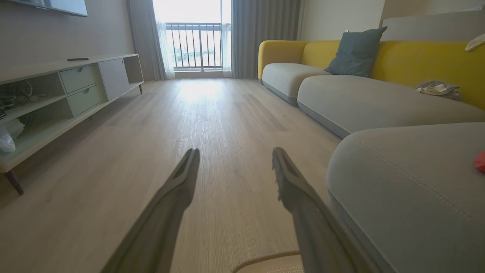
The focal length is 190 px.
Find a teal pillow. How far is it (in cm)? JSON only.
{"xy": [352, 63], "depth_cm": 159.9}
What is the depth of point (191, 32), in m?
3.279
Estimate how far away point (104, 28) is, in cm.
213.2
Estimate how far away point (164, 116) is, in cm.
167.3
